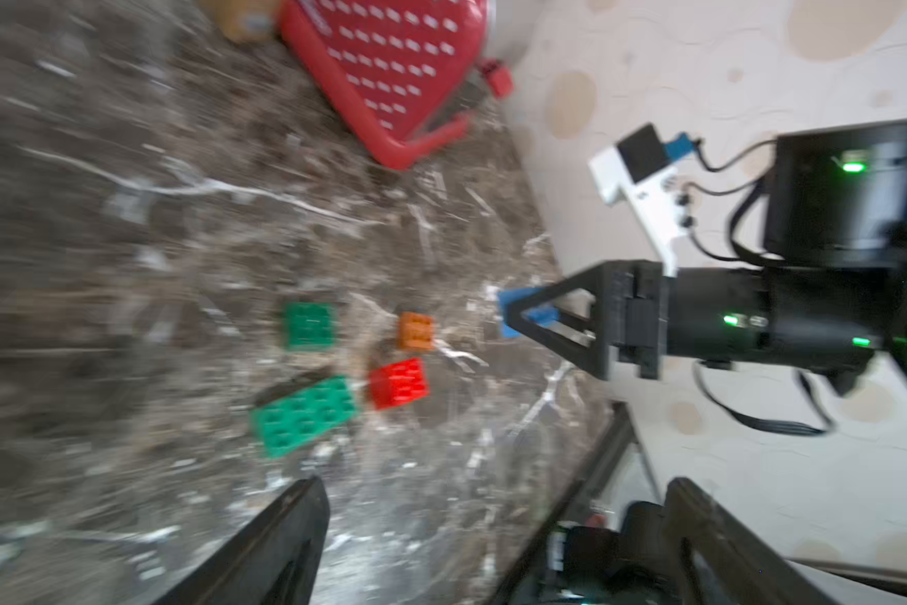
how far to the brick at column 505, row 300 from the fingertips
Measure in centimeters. 15.8 cm
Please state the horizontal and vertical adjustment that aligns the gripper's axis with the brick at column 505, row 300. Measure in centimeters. right: 1.1 cm and down: 2.2 cm
